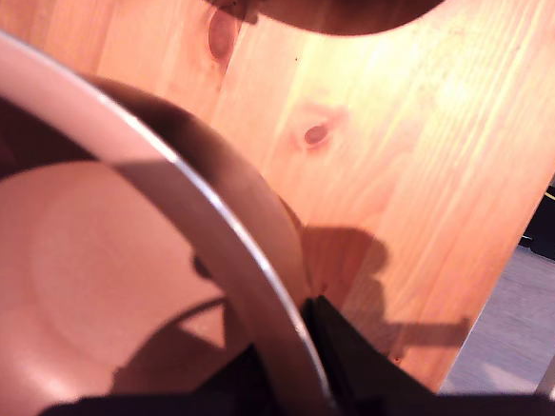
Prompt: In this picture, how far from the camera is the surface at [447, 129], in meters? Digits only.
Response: 0.286

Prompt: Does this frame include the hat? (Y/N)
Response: N

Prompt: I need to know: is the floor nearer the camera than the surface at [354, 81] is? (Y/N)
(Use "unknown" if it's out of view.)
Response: N

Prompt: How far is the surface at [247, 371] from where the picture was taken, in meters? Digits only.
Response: 0.088

